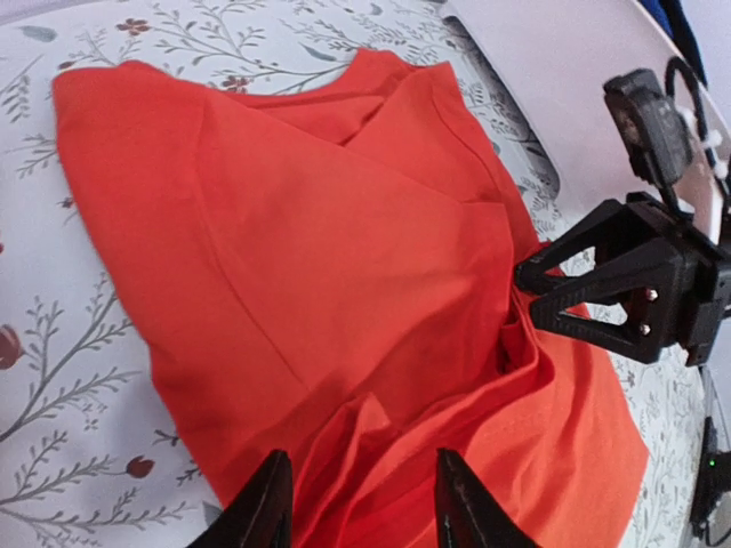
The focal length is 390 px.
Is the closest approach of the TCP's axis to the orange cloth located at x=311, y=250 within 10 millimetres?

No.

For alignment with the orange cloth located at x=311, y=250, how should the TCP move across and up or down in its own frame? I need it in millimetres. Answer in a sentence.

Move 22 millimetres left and 25 millimetres up.

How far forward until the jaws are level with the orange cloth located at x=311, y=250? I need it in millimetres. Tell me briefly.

87 millimetres in the pointing direction.

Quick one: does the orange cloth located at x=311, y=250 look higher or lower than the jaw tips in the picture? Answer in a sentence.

The orange cloth located at x=311, y=250 is higher in the picture.

